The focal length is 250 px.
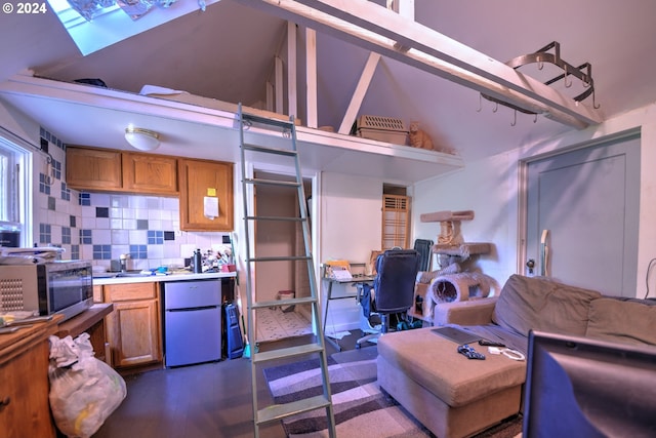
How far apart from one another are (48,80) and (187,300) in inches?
73.5

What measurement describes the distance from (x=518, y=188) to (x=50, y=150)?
14.1 feet

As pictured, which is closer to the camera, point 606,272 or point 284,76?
point 606,272

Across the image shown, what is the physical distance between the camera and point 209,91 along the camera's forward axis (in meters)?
3.39

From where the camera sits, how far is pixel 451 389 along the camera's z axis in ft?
4.48

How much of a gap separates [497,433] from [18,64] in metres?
3.64

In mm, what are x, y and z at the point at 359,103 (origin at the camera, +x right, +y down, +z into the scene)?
(331, -1225, 2678)

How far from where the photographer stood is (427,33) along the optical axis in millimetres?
1157

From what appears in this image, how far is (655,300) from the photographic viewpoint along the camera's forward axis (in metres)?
1.63

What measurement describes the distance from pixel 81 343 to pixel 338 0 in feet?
7.18

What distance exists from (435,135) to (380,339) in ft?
7.80

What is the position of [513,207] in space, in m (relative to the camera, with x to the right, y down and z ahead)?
(1.91, -0.12, 2.61)

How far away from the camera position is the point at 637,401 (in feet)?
1.27

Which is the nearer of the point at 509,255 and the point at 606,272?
the point at 606,272

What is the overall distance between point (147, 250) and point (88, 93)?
166 cm

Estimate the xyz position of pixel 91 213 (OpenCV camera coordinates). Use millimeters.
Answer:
(-2406, -52, 2578)

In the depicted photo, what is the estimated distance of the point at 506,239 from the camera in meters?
2.66

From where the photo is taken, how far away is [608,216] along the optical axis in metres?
2.00

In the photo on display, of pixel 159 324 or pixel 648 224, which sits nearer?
pixel 648 224

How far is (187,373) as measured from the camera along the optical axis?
2.32m

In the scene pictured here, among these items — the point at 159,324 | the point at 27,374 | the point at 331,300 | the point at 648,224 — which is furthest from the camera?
the point at 331,300

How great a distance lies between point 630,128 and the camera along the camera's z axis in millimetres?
1822

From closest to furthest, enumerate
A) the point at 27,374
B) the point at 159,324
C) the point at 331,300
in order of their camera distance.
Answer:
the point at 27,374 → the point at 159,324 → the point at 331,300
